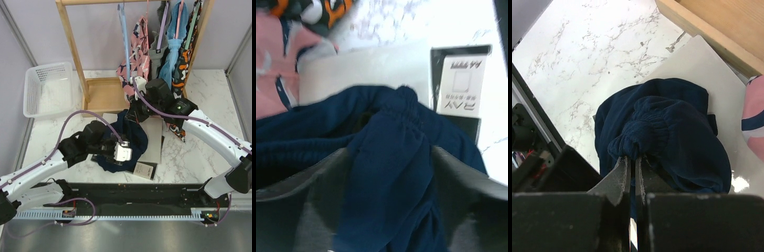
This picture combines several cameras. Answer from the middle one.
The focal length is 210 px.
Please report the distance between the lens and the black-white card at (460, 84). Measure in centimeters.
It's roughly 26.9 cm from the lens.
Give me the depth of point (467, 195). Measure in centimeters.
8.1 cm.
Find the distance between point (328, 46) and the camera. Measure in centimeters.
36.6 cm, roughly.
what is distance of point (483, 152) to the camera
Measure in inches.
Depth: 10.4 in.
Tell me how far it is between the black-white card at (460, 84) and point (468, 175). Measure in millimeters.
Estimated: 204 mm.
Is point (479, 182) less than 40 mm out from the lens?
No
